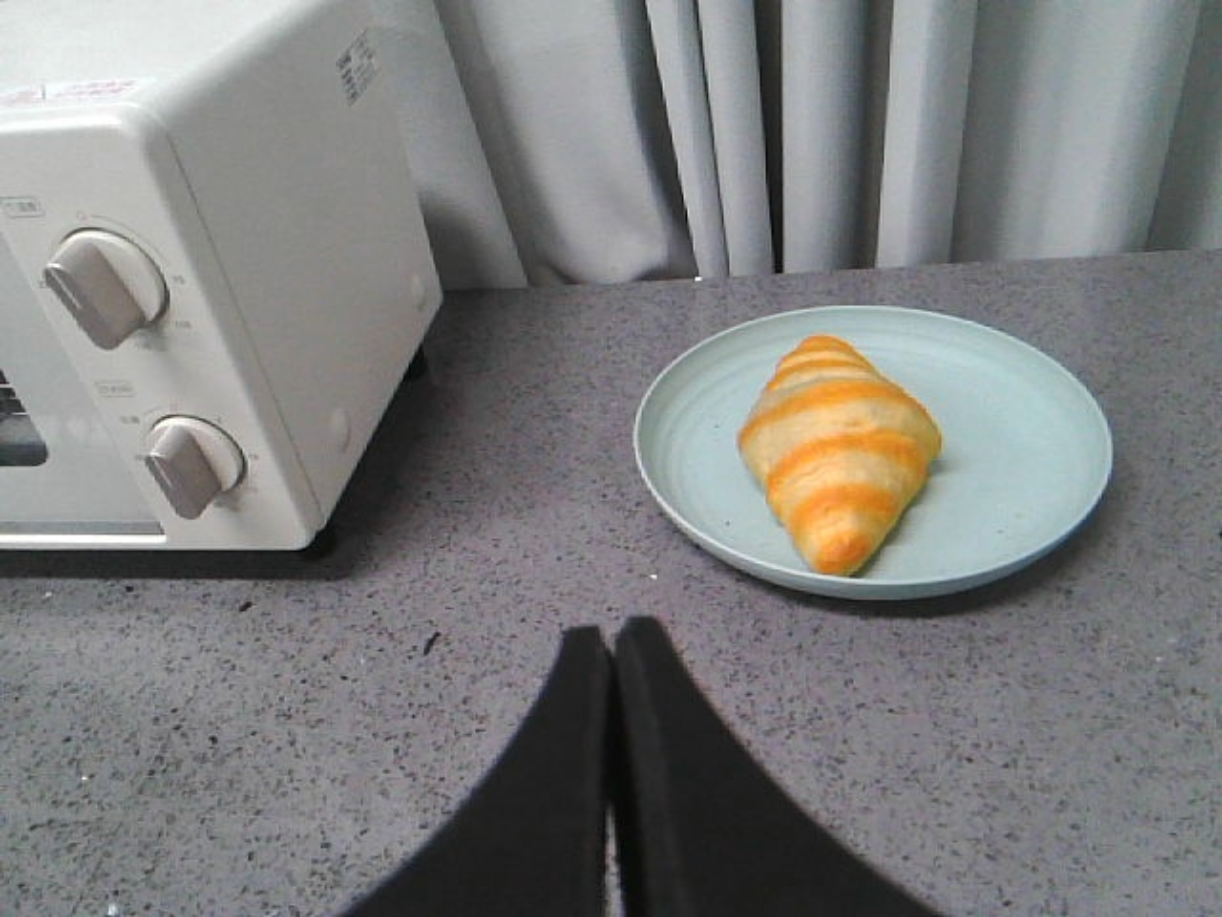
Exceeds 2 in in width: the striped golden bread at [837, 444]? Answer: yes
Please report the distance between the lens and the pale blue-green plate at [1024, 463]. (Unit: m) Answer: around 0.409 m
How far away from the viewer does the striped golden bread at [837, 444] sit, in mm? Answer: around 376 mm
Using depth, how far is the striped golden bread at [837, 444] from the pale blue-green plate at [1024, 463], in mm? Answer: around 94 mm
